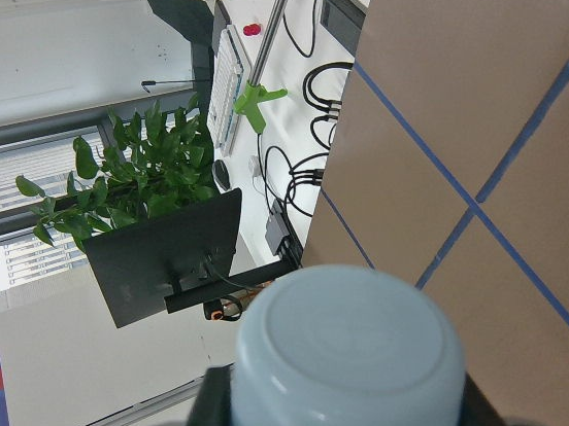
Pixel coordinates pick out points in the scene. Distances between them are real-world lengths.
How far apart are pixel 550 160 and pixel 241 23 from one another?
852 mm

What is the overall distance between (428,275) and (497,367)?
0.414 feet

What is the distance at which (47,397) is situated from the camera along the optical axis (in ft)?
7.303

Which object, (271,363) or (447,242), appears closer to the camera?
(271,363)

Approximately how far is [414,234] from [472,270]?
0.092 meters

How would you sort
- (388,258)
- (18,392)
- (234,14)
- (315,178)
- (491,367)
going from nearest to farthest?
(491,367) < (388,258) < (315,178) < (234,14) < (18,392)

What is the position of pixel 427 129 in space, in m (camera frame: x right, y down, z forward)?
(0.151, -0.089, 0.502)

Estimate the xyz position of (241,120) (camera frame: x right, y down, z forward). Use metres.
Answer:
(-0.114, -0.247, 1.290)

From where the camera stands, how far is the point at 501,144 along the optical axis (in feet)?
1.376

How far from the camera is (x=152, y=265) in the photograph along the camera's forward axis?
1.033m

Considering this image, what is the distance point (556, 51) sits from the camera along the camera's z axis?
34.8 cm

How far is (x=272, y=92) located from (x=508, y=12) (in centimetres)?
61.7

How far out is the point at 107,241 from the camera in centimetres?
89.1

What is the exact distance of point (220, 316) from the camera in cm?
135.5

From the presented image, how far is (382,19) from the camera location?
515 millimetres

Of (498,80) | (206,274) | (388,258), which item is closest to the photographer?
(498,80)

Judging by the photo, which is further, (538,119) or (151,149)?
(151,149)

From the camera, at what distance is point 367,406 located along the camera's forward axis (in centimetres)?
10.3

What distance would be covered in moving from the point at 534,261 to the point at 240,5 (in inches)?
34.02

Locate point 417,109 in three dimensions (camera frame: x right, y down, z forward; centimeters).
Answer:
(14.2, -11.0, 50.7)

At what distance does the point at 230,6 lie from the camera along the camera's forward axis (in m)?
1.108

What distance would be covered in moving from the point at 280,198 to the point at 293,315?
1047 mm

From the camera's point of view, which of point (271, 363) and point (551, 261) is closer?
point (271, 363)
